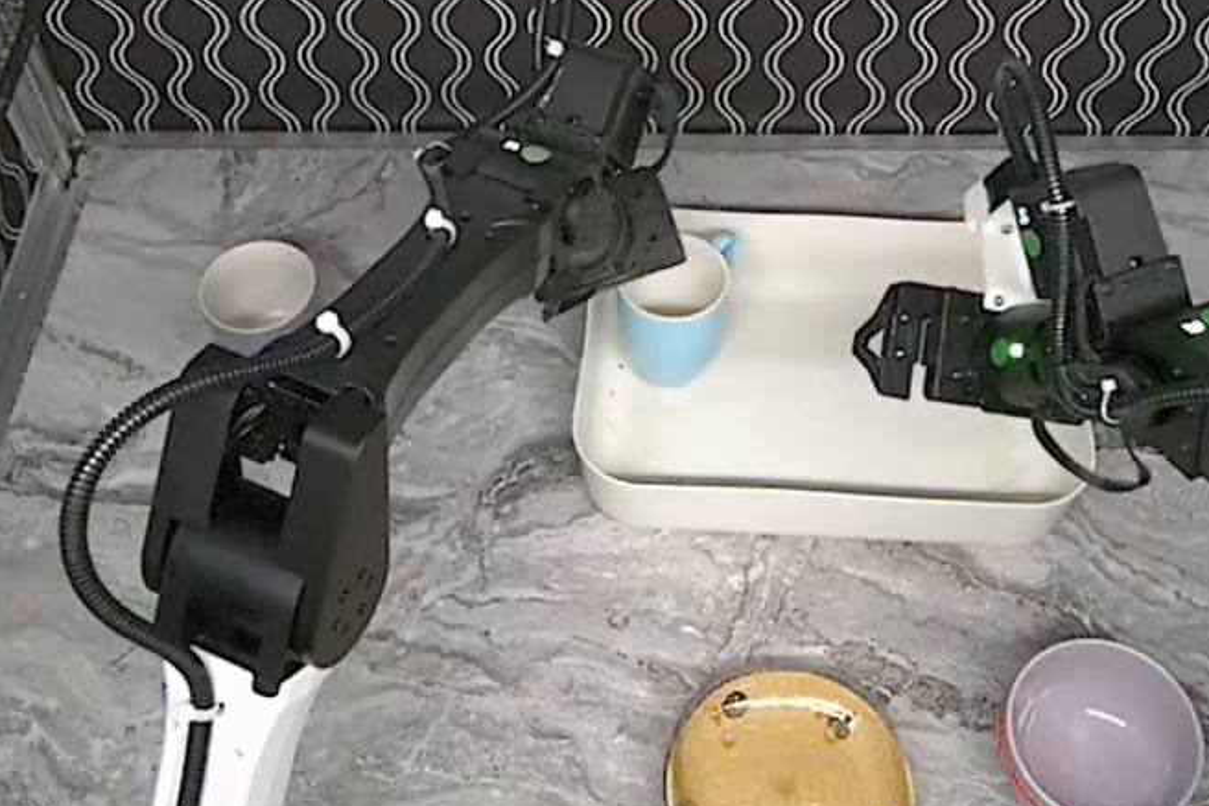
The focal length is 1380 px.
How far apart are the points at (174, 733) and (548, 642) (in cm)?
35.6
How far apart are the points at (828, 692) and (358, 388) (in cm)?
43.1
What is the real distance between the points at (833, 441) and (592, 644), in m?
0.235
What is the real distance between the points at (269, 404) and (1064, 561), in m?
0.611
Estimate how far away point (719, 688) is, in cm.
87.1
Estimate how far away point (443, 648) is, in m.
0.934
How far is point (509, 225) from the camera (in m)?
0.697
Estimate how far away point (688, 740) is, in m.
0.857
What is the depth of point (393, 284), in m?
0.647
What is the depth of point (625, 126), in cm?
81.7
